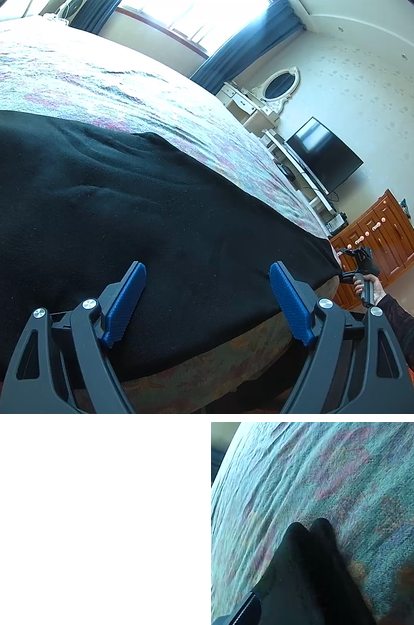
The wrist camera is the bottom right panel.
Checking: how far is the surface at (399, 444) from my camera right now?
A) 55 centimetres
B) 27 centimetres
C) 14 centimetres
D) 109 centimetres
C
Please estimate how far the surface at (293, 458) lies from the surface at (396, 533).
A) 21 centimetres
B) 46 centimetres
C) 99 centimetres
A
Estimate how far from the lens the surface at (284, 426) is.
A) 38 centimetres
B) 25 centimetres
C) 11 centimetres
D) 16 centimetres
A
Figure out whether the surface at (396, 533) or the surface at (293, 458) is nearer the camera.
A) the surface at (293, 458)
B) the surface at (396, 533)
B
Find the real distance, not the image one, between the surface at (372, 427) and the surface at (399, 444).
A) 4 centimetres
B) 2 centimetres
A
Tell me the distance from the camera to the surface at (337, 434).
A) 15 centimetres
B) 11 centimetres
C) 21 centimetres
C
